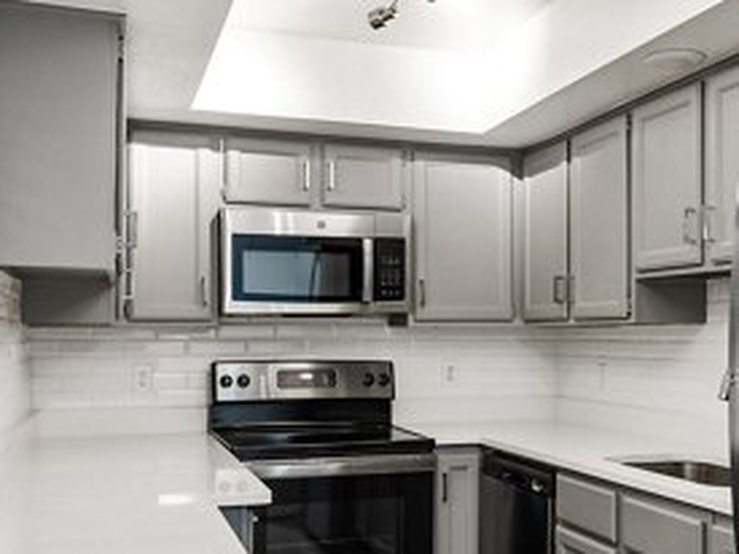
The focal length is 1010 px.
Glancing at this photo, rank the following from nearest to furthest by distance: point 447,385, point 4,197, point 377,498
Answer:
point 4,197
point 377,498
point 447,385

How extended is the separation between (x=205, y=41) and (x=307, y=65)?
103 centimetres

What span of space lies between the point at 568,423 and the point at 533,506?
1054mm

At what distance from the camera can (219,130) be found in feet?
13.3

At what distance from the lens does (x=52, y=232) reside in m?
2.61

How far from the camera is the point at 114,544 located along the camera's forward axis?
1895 millimetres

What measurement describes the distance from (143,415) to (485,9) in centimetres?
206

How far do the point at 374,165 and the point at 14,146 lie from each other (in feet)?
5.99

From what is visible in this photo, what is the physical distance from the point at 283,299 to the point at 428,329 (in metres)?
0.79

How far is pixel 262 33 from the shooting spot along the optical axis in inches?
153

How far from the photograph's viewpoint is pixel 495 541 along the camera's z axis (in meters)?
3.74

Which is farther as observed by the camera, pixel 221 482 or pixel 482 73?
pixel 482 73

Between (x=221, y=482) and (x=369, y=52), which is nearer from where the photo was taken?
(x=221, y=482)

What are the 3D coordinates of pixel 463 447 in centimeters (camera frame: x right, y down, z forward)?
(37, 66, 390)

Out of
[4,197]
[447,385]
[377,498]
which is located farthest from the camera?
[447,385]

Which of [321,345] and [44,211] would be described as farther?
[321,345]

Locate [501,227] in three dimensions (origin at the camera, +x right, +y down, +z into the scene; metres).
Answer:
(0.57, -0.21, 4.33)

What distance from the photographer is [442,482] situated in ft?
12.7

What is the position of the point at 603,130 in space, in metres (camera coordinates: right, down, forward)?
(0.84, -0.53, 3.61)

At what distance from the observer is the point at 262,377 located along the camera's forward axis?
4210 mm

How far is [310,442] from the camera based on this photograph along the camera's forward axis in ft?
12.6

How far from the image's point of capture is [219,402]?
4.16 metres

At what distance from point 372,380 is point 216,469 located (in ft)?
4.82
